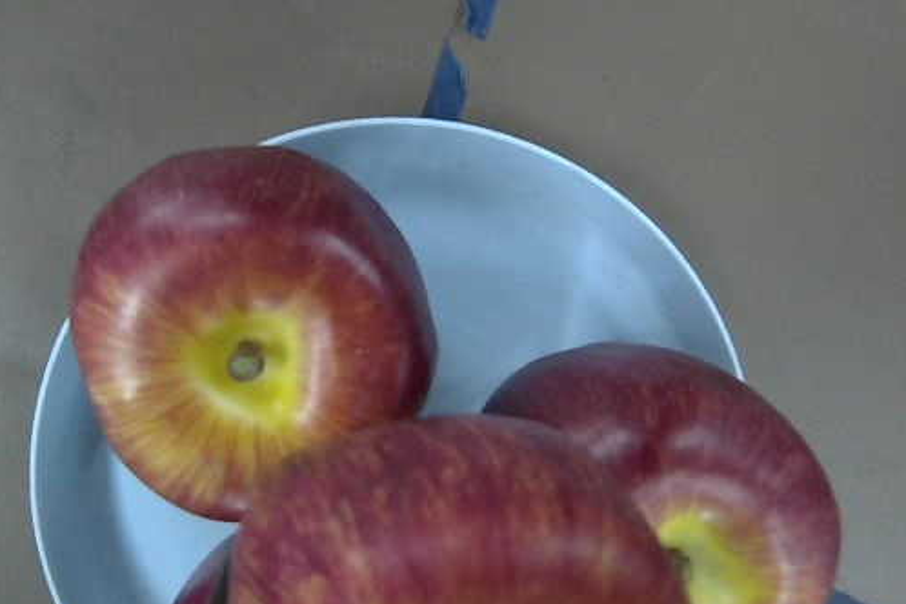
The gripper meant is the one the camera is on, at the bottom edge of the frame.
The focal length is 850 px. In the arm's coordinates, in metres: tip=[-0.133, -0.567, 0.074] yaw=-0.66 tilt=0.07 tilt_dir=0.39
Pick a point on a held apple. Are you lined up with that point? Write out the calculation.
Held apple: pixel (464, 581)
Going straight down, the gripper lands at: (410, 489)
Offset right in the image ~ -0.002 m
Offset up in the image ~ 0.024 m (as if seen from straight overhead; perspective puts the point's pixel below the landing spot)
Image right, in the arm's axes = (cos(yaw), sin(yaw)) = (cos(-0.66), sin(-0.66)) = (0.790, -0.613)
Image up, in the arm's axes = (-sin(yaw), cos(yaw)) = (0.613, 0.790)
Move = offset right * image right + offset up * image up = -0.002 * (0.790, -0.613) + 0.024 * (0.613, 0.790) = (0.013, 0.020) m
Target = tip + move = (-0.133, -0.567) + (0.013, 0.020) = (-0.120, -0.547) m
Length of the move = sqrt(0.013**2 + 0.020**2) = 0.024 m
Lined up (within 0.02 m)? 0.024 >= 0.02, so no
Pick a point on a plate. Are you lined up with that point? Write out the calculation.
Plate: pixel (553, 242)
Going straight down, the gripper lands at: (410, 489)
Offset right in the image ~ 0.037 m
Offset up in the image ~ 0.067 m
Image right, in the arm's axes = (cos(yaw), sin(yaw)) = (cos(-0.66), sin(-0.66)) = (0.790, -0.613)
Image up, in the arm's axes = (-sin(yaw), cos(yaw)) = (0.613, 0.790)
Move = offset right * image right + offset up * image up = 0.037 * (0.790, -0.613) + 0.067 * (0.613, 0.790) = (0.070, 0.030) m
Target = tip + move = (-0.133, -0.567) + (0.070, 0.030) = (-0.063, -0.537) m
Length of the move = sqrt(0.070**2 + 0.030**2) = 0.076 m
Lined up (within 0.02 m)? 0.076 >= 0.02, so no
